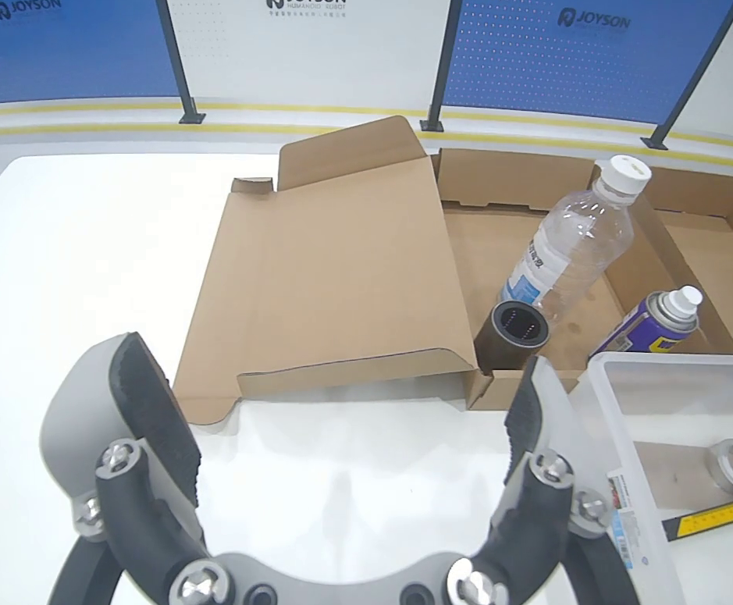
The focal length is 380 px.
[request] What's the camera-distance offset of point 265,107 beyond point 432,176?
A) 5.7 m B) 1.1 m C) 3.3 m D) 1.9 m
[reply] D)
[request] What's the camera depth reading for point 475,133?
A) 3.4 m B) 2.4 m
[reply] B)
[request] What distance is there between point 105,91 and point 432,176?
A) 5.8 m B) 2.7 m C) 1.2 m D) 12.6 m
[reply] B)
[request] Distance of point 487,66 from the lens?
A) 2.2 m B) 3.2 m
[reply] A)
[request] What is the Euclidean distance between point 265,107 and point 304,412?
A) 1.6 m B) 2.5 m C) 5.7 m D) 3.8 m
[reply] B)
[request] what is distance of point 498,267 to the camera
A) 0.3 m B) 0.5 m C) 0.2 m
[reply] B)
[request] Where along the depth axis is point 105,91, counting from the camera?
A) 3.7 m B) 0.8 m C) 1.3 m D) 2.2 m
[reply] D)
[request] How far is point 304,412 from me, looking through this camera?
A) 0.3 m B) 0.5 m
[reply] A)
